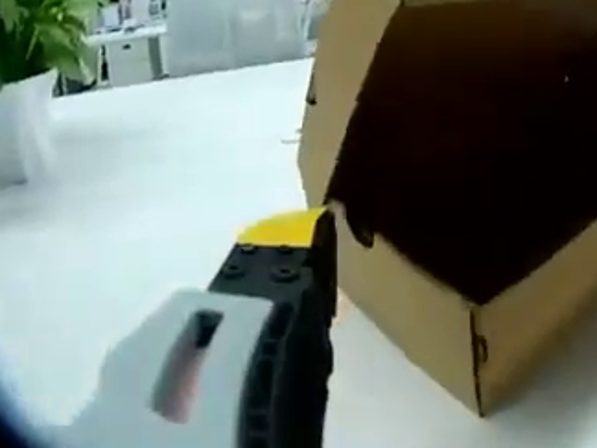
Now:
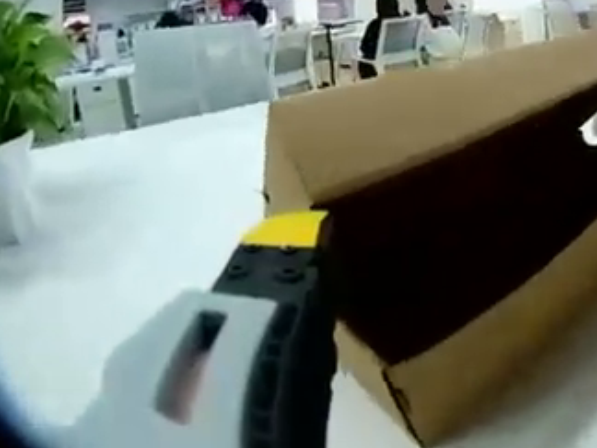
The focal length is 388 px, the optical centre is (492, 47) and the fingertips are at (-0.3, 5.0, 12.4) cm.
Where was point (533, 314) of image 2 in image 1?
[577, 277]
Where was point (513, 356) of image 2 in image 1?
[558, 323]
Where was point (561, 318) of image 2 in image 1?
out of view
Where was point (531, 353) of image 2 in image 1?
[573, 320]
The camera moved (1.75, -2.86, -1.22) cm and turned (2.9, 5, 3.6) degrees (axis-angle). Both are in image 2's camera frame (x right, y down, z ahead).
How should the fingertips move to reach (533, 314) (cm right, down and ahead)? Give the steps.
Match in image 1: (577, 277)
Lens distortion: too large to triangulate
Estimated depth ≈ 19.0 cm
Right of the camera ≈ 2.4 cm
Down from the camera ≈ 15.8 cm
From the fingertips = (right, down, depth) - fingertips = (2.4, 15.8, 19.0) - (-0.3, 5.0, 12.4) = (2.7, 10.8, 6.6) cm
Is that point where the fingertips would close? no
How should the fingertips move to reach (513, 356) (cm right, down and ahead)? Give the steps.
Match in image 1: (558, 323)
Lens distortion: too large to triangulate
Estimated depth ≈ 17.7 cm
Right of the camera ≈ 1.2 cm
Down from the camera ≈ 18.4 cm
From the fingertips = (right, down, depth) - fingertips = (1.2, 18.4, 17.7) - (-0.3, 5.0, 12.4) = (1.5, 13.4, 5.3) cm
Is that point where the fingertips would close? no
